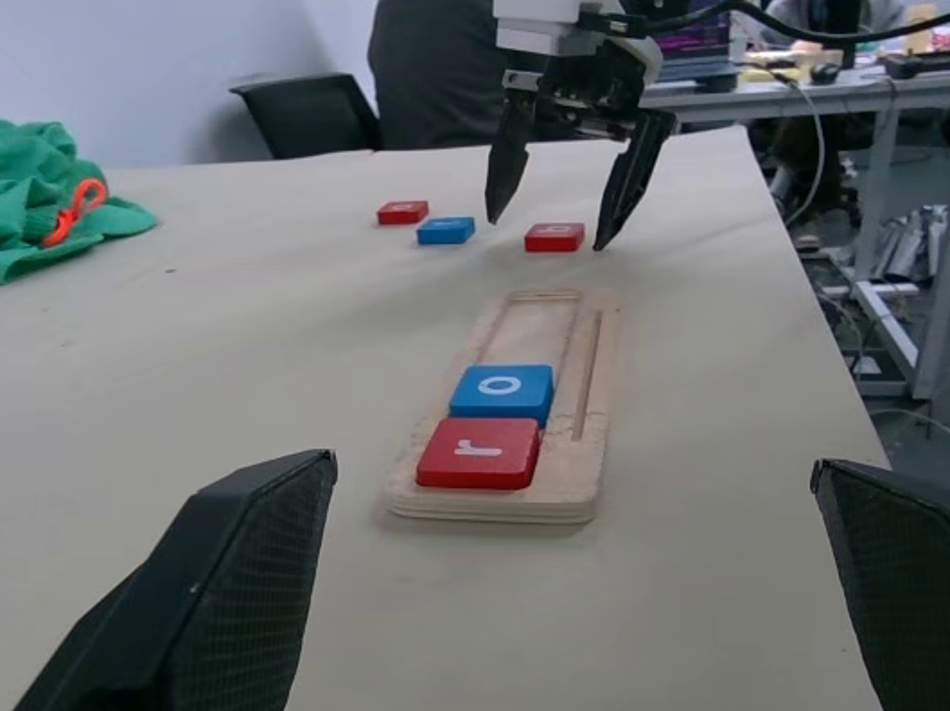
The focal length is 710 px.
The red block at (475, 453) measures 32 millimetres across.
